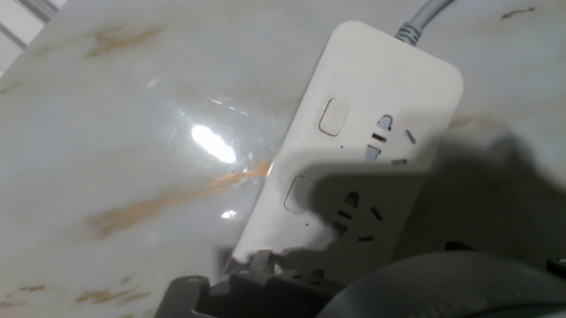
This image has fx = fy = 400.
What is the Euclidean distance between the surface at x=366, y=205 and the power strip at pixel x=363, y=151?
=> 3.1 cm
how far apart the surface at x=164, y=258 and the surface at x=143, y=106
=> 9.3 cm
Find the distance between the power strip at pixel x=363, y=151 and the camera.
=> 22.7 cm
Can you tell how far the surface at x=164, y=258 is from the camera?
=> 24.3 cm
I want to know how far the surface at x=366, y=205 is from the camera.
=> 22.7 cm
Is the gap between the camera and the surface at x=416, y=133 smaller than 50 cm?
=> yes
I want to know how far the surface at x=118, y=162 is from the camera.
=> 24.2 cm
